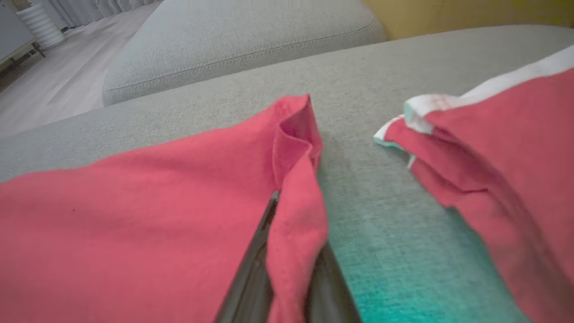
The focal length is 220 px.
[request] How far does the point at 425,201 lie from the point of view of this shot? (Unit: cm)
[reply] Around 10.2 centimeters
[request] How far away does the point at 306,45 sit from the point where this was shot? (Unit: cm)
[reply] Around 36.1 centimeters
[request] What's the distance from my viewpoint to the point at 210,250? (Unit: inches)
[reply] Around 3.7 inches
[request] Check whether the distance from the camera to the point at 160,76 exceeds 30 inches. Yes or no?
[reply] No
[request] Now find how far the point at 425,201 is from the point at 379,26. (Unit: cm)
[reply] Around 41.2 centimeters
